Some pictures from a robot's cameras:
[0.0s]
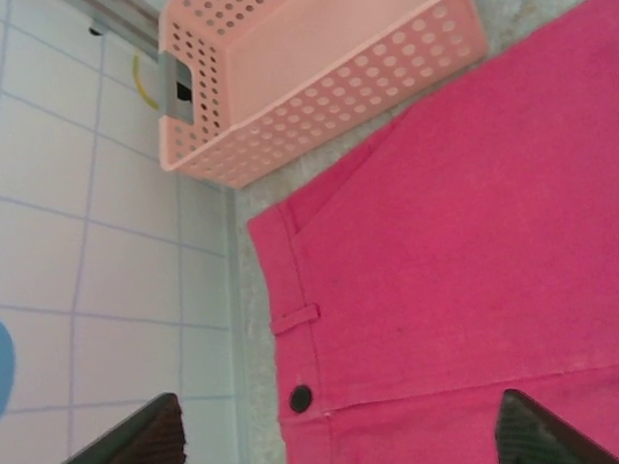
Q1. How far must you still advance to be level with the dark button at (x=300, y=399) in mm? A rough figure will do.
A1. 204 mm.

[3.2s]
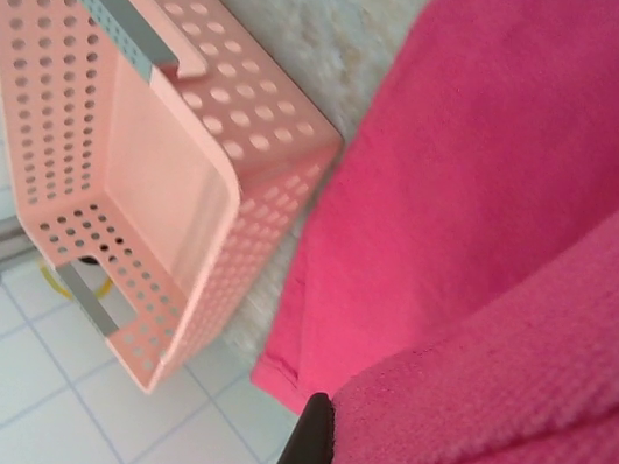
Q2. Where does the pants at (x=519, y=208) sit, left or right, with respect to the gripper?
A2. Right.

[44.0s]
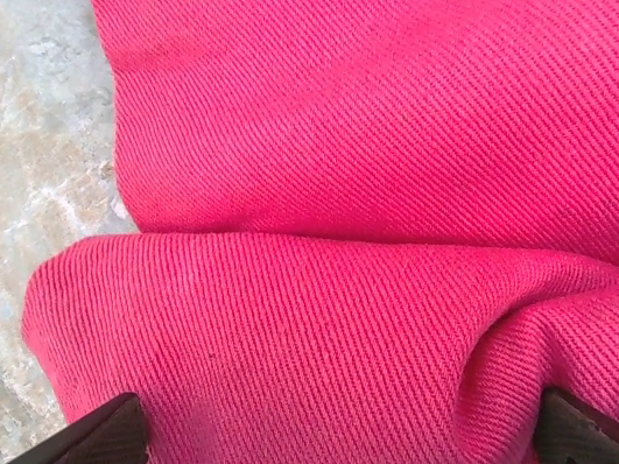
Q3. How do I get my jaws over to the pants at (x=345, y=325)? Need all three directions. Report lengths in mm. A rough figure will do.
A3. Right: 1 mm / up: 16 mm / forward: 11 mm.

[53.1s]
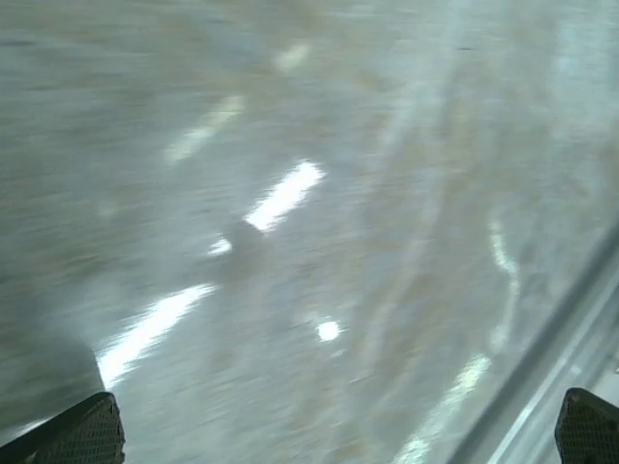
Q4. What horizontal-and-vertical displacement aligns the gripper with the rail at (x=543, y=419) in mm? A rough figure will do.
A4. Right: 115 mm / down: 120 mm.

